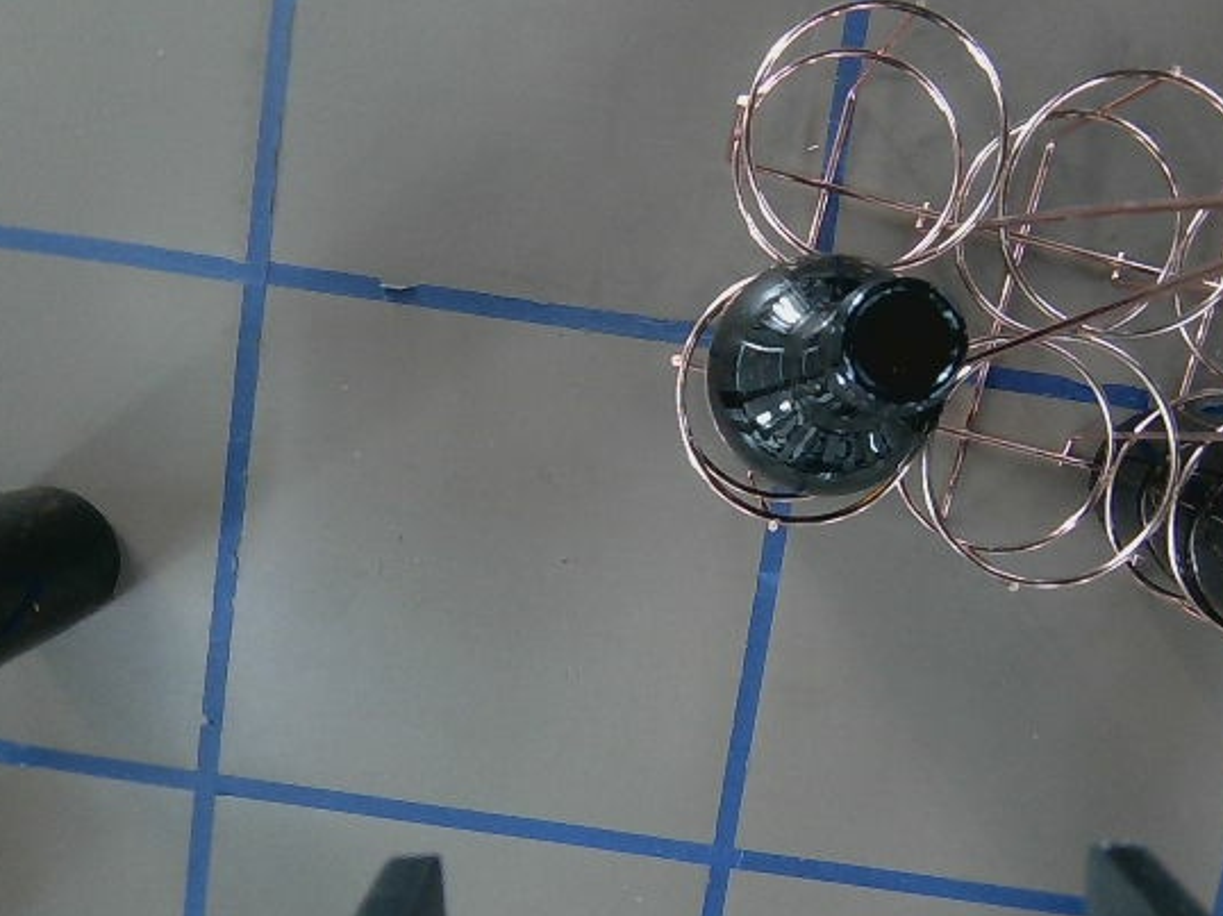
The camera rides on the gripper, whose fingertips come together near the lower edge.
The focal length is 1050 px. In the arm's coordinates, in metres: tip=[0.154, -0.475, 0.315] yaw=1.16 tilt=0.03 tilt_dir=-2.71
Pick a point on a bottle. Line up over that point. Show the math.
Bottle: at (839, 353)
Going straight down, the gripper lands at: (723, 560)
Offset right in the image ≈ 0.020 m
Offset up in the image ≈ 0.081 m
Image right, in the arm's axes = (cos(yaw), sin(yaw)) = (cos(1.16), sin(1.16)) = (0.399, 0.917)
Image up, in the arm's axes = (-sin(yaw), cos(yaw)) = (-0.917, 0.399)
Move = offset right × image right + offset up × image up = 0.020 × (0.399, 0.917) + 0.081 × (-0.917, 0.399) = (-0.066, 0.051) m
Goal = tip + move = (0.154, -0.475) + (-0.066, 0.051) = (0.088, -0.424) m
Length of the move = √((-0.066)² + 0.051²) = 0.083 m
Lined up before the move (within 0.02 m)? 0.083 ≥ 0.02, so no
